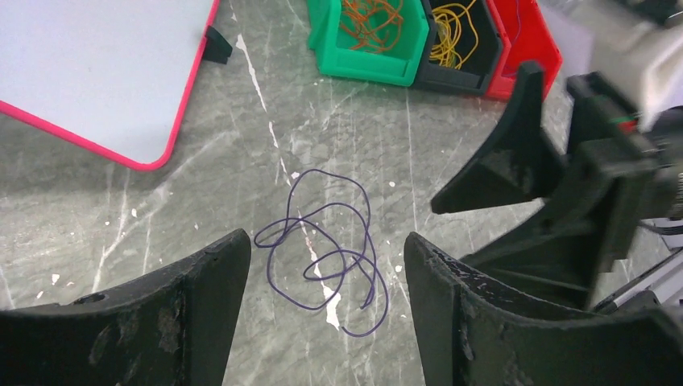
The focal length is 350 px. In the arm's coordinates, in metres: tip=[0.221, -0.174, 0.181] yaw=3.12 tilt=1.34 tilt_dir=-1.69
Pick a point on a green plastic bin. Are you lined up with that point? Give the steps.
Green plastic bin: at (387, 67)
Where the gripper would land if lowered vertically: (251, 293)
Offset right in the image ≈ 0.116 m
Offset up in the image ≈ 0.257 m
Image right, in the arm's axes = (cos(yaw), sin(yaw)) = (cos(3.12), sin(3.12)) = (-1.000, 0.022)
Image up, in the arm's axes = (-sin(yaw), cos(yaw)) = (-0.022, -1.000)
Move = offset right × image right + offset up × image up = 0.116 × (-1.000, 0.022) + 0.257 × (-0.022, -1.000) = (-0.122, -0.254) m
Target = tip + move = (0.221, -0.174) + (-0.122, -0.254) = (0.099, -0.428) m
Distance to move = √((-0.122)² + (-0.254)²) = 0.282 m
Lined up (within 0.02 m)? 0.282 ≥ 0.02, so no
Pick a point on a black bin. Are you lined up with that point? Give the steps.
Black bin: at (437, 78)
Where the gripper would land if lowered vertically: (251, 293)
Offset right in the image ≈ 0.191 m
Offset up in the image ≈ 0.272 m
Image right, in the arm's axes = (cos(yaw), sin(yaw)) = (cos(3.12), sin(3.12)) = (-1.000, 0.022)
Image up, in the arm's axes = (-sin(yaw), cos(yaw)) = (-0.022, -1.000)
Move = offset right × image right + offset up × image up = 0.191 × (-1.000, 0.022) + 0.272 × (-0.022, -1.000) = (-0.197, -0.268) m
Target = tip + move = (0.221, -0.174) + (-0.197, -0.268) = (0.024, -0.442) m
Distance to move = √((-0.197)² + (-0.268)²) = 0.333 m
Lined up (within 0.02 m)? 0.333 ≥ 0.02, so no
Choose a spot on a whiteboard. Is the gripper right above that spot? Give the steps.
Whiteboard: at (101, 56)
Where the gripper would land if lowered vertically: (251, 293)
Offset right in the image ≈ -0.139 m
Offset up in the image ≈ 0.148 m
Image right, in the arm's axes = (cos(yaw), sin(yaw)) = (cos(3.12), sin(3.12)) = (-1.000, 0.022)
Image up, in the arm's axes = (-sin(yaw), cos(yaw)) = (-0.022, -1.000)
Move = offset right × image right + offset up × image up = -0.139 × (-1.000, 0.022) + 0.148 × (-0.022, -1.000) = (0.136, -0.151) m
Target = tip + move = (0.221, -0.174) + (0.136, -0.151) = (0.357, -0.325) m
Distance to move = √(0.136² + (-0.151)²) = 0.203 m
Lined up (within 0.02 m)? 0.203 ≥ 0.02, so no
